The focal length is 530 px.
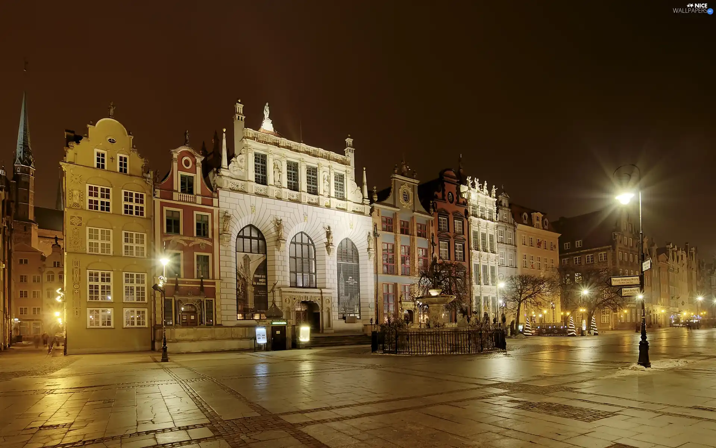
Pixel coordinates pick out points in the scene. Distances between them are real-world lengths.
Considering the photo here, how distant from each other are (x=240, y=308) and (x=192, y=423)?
114 feet

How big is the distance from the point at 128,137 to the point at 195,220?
7.96 metres

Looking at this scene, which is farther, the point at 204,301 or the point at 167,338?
the point at 204,301

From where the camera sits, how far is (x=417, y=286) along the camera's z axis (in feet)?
187

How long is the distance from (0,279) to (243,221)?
29.2 meters

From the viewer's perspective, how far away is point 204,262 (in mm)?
42438

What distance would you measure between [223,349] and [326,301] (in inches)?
610

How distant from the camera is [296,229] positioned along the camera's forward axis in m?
49.1

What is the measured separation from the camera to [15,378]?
20578mm

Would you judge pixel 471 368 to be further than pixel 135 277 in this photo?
No

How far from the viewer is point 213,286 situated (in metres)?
42.3

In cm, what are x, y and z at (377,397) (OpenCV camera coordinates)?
(50, 431, 1327)

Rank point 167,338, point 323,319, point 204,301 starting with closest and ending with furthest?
point 167,338 < point 204,301 < point 323,319

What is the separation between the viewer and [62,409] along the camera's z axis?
489 inches

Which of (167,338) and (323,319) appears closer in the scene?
(167,338)

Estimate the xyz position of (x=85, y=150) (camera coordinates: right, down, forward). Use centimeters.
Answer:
(-1953, -527, 3806)

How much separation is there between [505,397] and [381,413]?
3.61 meters

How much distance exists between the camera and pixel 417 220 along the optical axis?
59906 mm

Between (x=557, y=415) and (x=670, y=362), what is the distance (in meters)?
14.2

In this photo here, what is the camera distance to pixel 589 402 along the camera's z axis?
12.0 m

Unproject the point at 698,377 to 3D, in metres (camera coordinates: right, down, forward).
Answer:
(10.46, 4.71, 16.33)

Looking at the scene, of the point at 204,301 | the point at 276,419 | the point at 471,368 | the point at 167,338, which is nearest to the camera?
the point at 276,419

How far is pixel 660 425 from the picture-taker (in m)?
9.49
